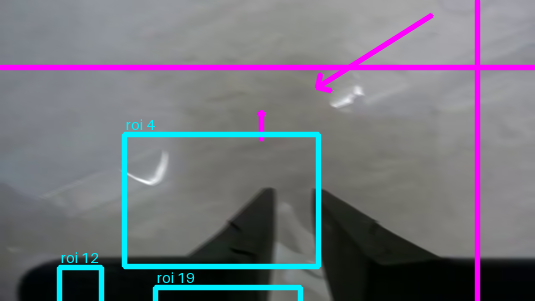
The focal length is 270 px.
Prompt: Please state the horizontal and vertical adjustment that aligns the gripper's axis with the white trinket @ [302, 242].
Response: The move is 0.5 cm right and 2.3 cm down.

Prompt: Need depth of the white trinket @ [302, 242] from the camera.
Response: Somewhere near 12.0 cm.

